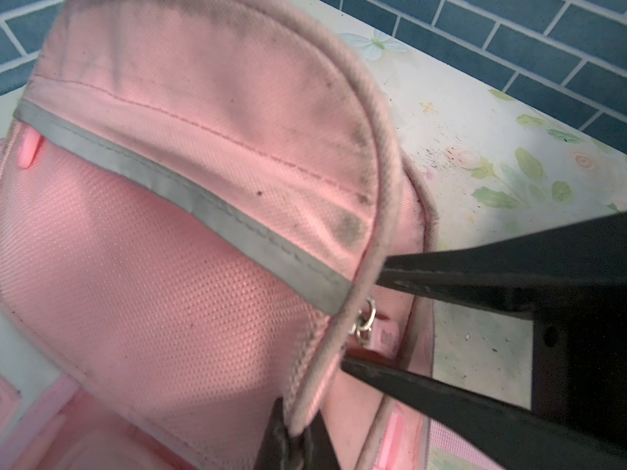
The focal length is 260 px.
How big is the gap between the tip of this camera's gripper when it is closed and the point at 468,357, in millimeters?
199

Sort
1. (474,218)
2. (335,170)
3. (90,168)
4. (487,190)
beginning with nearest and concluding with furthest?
(335,170)
(90,168)
(474,218)
(487,190)

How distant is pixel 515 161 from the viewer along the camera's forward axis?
36.3 centimetres

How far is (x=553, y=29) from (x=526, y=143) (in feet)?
0.55

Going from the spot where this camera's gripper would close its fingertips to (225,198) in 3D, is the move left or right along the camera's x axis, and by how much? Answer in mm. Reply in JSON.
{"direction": "left", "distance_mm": 20}

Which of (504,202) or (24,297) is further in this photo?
(504,202)

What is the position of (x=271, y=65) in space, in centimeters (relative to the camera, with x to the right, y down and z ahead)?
(-1.3, -4.6, 8.0)

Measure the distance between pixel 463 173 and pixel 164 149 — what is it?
1.112 feet

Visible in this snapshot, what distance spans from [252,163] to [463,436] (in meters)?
0.11

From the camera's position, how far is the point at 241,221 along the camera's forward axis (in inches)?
3.18

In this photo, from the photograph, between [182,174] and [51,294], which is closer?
[182,174]

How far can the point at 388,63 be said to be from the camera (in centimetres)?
44.2

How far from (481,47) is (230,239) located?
57.1 centimetres

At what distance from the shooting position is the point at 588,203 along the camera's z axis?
342 mm

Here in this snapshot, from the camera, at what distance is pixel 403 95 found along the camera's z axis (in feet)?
1.33

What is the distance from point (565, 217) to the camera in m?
0.33

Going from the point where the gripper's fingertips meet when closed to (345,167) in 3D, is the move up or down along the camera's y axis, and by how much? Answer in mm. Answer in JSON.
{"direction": "up", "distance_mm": 76}

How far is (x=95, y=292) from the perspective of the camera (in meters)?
0.12

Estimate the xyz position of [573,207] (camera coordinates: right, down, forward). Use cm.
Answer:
(30.1, -2.8, 33.6)

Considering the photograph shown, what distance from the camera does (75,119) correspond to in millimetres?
119

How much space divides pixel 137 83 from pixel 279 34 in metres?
0.07

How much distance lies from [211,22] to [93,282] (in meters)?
0.12

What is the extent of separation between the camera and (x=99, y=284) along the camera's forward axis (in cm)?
11.7

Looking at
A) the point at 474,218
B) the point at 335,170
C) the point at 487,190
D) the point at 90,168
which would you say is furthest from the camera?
the point at 487,190

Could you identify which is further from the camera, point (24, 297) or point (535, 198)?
point (535, 198)

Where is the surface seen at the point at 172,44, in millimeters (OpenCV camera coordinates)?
(-51, -63, 95)

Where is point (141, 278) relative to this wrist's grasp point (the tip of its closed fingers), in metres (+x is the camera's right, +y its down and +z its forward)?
(-0.066, -0.041, 0.017)
